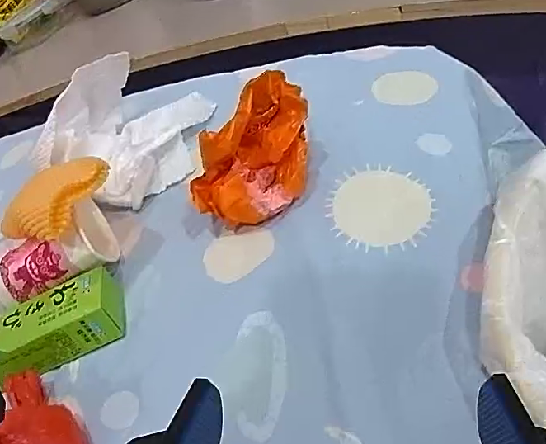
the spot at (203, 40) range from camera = 0.524 meters.
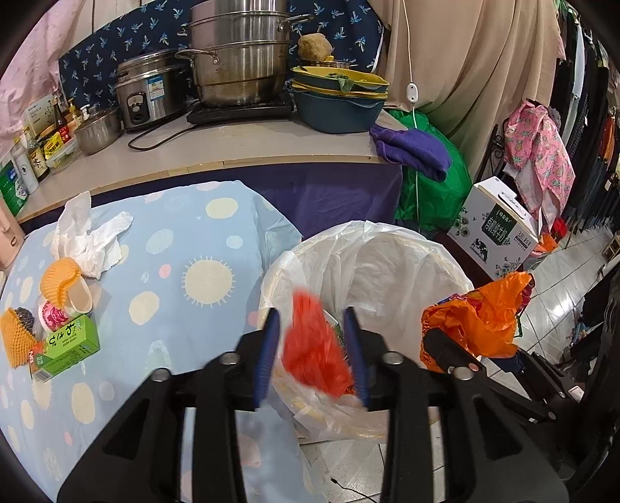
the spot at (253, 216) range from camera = 0.359 meters.
